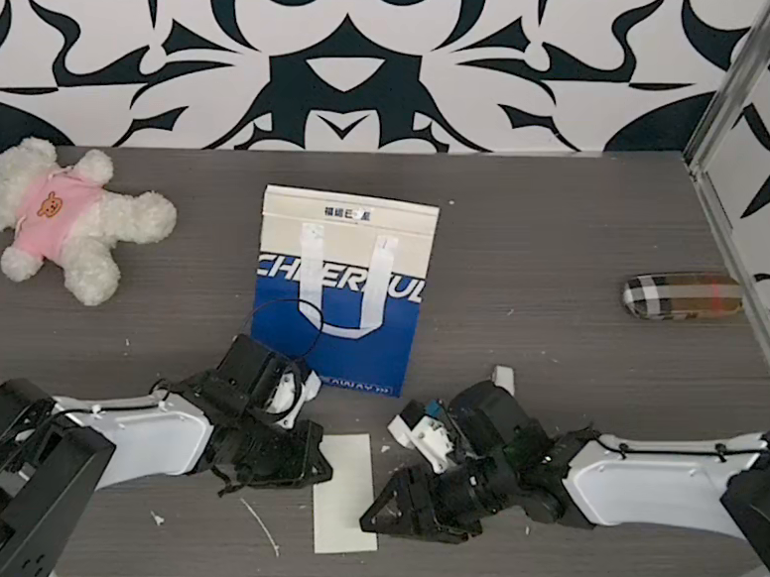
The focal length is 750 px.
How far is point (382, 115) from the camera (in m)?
1.210
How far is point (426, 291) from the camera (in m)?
0.856
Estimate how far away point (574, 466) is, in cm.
65.0
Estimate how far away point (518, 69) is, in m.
1.162
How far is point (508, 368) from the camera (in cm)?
96.4
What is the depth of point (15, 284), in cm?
103.6
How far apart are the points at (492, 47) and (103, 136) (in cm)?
63.3
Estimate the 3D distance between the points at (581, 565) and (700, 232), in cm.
57.5
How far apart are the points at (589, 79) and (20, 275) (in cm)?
90.0
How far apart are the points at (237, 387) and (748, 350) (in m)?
0.728
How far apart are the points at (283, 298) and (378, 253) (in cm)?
12.4
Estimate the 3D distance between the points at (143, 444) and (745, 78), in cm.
102.8
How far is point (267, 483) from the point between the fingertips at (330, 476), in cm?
9.9
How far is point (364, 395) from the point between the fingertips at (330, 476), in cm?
10.6
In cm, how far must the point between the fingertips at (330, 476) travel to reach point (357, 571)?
10.8
